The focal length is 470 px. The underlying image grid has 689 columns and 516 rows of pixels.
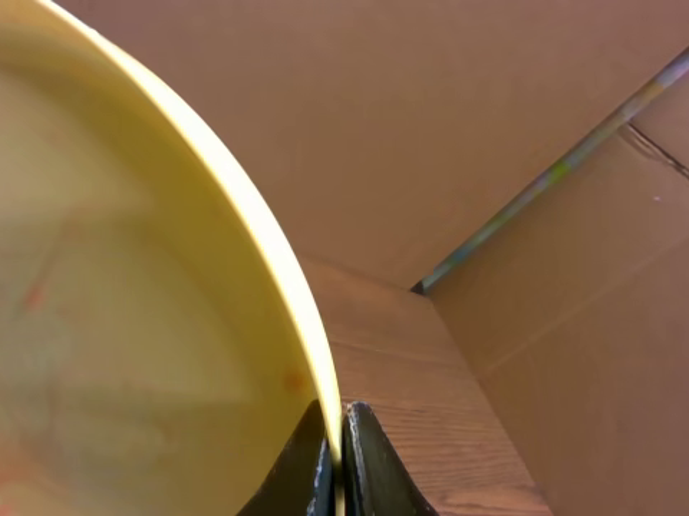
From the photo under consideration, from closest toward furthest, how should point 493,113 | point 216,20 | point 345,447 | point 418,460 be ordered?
point 345,447, point 216,20, point 418,460, point 493,113

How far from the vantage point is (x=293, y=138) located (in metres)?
0.545

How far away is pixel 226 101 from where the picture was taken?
0.488 m

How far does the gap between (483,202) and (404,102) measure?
0.835 feet

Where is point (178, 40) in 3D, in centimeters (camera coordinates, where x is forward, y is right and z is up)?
(42.8, -15.4, 20.3)

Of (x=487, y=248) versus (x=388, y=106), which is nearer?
(x=388, y=106)

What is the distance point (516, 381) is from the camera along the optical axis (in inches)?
29.22

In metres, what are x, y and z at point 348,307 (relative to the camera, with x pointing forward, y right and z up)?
(0.673, 0.005, -0.071)

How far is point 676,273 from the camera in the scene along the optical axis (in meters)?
0.635

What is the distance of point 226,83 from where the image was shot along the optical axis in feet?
1.559

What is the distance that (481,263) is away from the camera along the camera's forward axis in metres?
0.831

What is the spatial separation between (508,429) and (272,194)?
51.4 cm

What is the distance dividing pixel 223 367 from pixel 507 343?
2.373 ft

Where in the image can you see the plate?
[98,316]

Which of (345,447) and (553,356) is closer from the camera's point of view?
(345,447)

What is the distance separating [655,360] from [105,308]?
2.319ft

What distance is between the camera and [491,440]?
0.676 m

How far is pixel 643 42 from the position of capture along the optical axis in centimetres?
62.4
